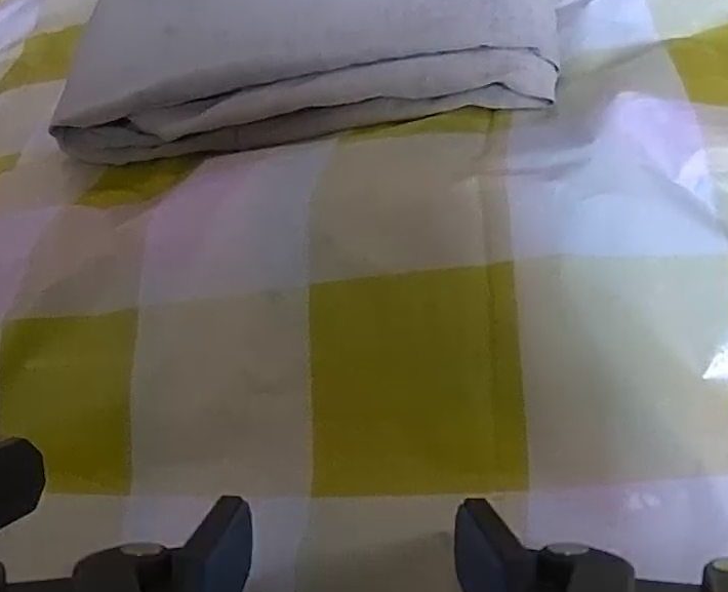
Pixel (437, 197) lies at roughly 205 mm from the camera.
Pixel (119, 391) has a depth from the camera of 216 mm.
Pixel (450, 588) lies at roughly 172 mm from the camera.
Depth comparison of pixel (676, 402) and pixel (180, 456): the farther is pixel (180, 456).
